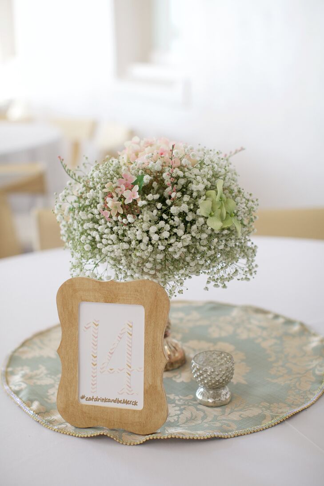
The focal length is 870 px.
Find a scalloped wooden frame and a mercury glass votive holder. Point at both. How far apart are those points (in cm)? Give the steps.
Scalloped wooden frame: pixel (151, 354), depth ≈ 120.7 cm
Mercury glass votive holder: pixel (213, 377), depth ≈ 127.4 cm
Difference in the image plane ≈ 9.9 cm
Depth difference = 127.4 - 120.7 = 6.7 cm
Straight-line distance = sqrt(difference in the image plane^2 + depth difference^2) = sqrt(9.9^2 + 6.7^2) = 12.0 cm
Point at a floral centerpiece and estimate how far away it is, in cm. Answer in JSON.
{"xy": [158, 217], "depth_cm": 127.7}
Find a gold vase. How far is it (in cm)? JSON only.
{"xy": [173, 350], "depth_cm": 142.5}
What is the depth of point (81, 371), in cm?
123.2
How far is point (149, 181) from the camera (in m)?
1.288
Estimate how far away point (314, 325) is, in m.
1.541
